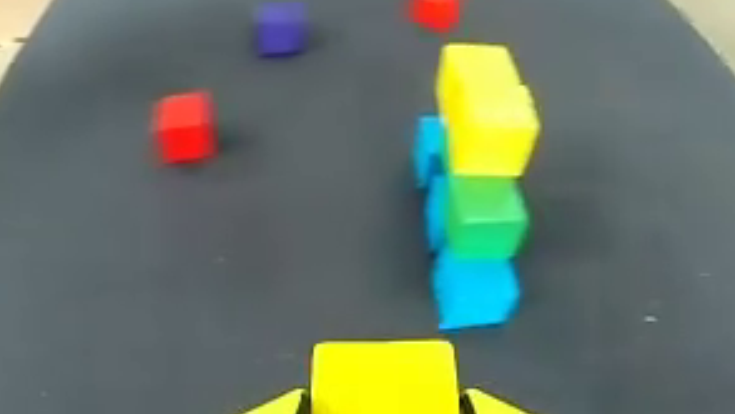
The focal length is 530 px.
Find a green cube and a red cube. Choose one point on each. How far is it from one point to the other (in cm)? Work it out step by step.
Green cube: at (485, 222), depth ≈ 22.1 cm
Red cube: at (184, 116), depth ≈ 28.8 cm
Offset in the image plane ≈ 17.3 cm
Depth offset = 28.8 − 22.1 = 6.7 cm
Total distance = √(offset in the image plane² + depth offset²) = √(17.3² + 6.7²) = 18.6 cm
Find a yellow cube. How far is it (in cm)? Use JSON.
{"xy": [385, 397], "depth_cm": 10.2}
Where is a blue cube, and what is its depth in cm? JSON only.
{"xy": [475, 292], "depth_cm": 23.5}
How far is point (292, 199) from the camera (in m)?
0.295
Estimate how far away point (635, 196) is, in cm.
32.1
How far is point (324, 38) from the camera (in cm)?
40.0
